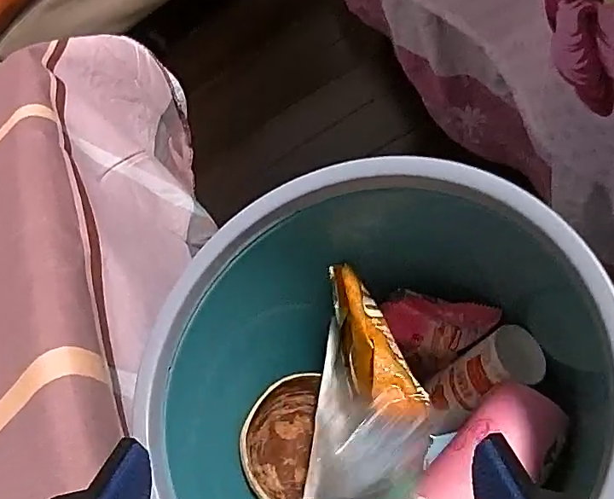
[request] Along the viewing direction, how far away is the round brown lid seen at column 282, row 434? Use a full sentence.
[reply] The range from the camera to the round brown lid seen at column 282, row 434 is 32.2 cm.
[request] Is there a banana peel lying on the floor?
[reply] No, there is no banana peel on the floor.
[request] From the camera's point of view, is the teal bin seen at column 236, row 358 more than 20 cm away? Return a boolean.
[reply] True
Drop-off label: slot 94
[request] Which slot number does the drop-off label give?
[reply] Slot 94
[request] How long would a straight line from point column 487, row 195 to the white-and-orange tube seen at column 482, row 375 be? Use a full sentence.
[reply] The actual distance between point column 487, row 195 and the white-and-orange tube seen at column 482, row 375 is close to 13.2 cm.
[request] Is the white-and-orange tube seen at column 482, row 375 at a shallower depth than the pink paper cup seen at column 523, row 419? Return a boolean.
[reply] False
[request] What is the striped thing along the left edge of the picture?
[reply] Bedding fabric
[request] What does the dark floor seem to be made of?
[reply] Wooden planks
